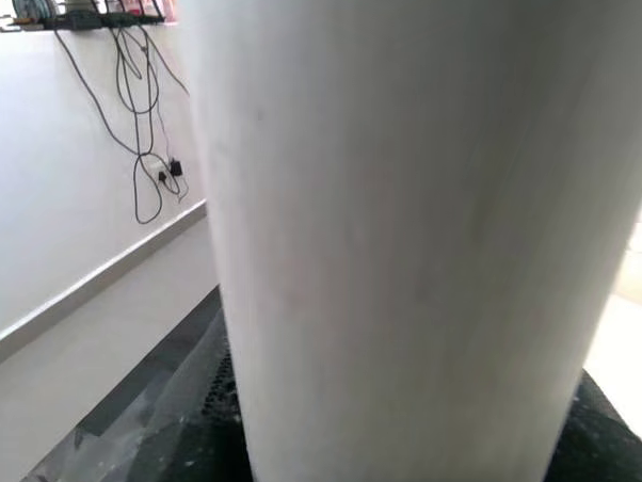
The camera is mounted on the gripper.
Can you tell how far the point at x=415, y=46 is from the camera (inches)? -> 1.5 inches.
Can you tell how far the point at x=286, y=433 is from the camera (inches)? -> 2.4 inches.
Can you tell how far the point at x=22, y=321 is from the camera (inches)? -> 46.0 inches.
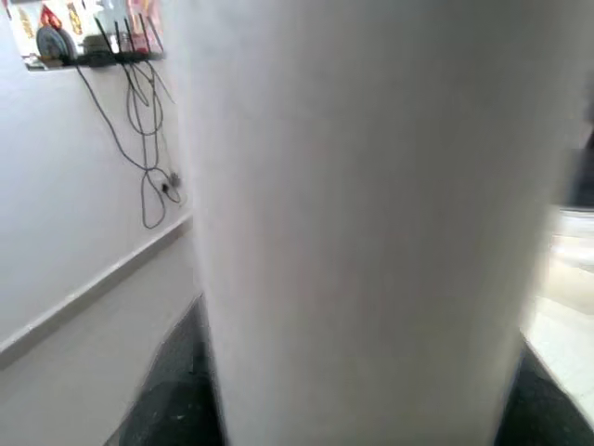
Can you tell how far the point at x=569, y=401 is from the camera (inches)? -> 2.5 inches.
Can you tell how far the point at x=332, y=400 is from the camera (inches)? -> 2.4 inches.
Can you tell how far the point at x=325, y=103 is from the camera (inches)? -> 1.7 inches.
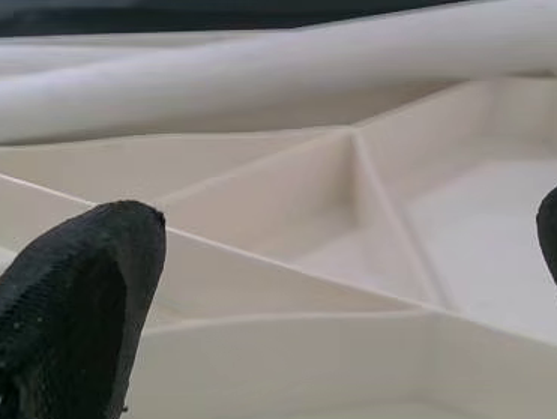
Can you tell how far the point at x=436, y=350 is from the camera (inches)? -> 6.2 inches.
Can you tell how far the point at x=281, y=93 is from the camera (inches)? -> 10.6 inches.
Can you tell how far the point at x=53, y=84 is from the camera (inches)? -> 10.3 inches.
